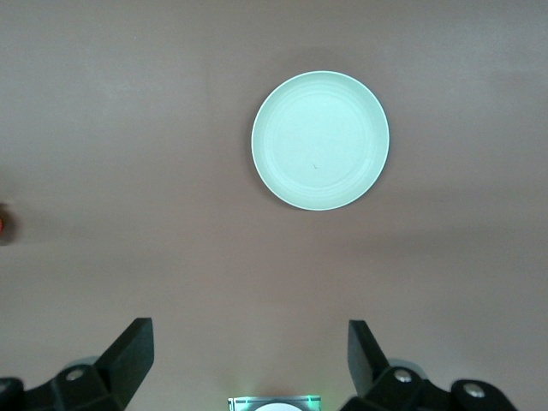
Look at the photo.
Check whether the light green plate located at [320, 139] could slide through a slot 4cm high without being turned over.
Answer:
yes
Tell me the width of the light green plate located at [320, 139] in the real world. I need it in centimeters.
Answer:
22.3cm
